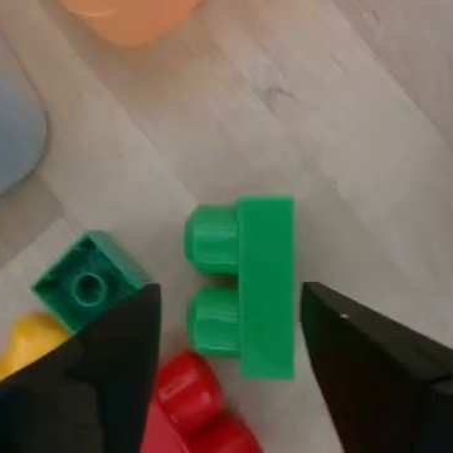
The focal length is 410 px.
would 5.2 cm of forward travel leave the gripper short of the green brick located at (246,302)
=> nope
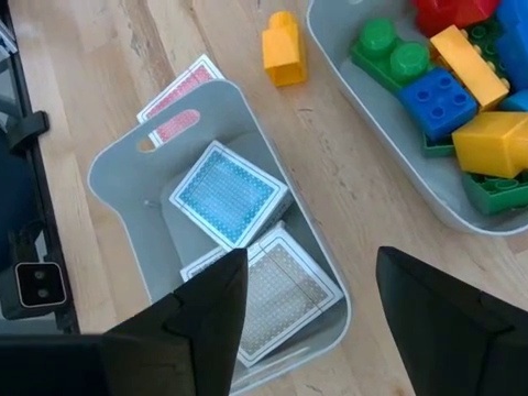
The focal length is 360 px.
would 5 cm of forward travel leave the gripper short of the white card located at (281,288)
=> yep
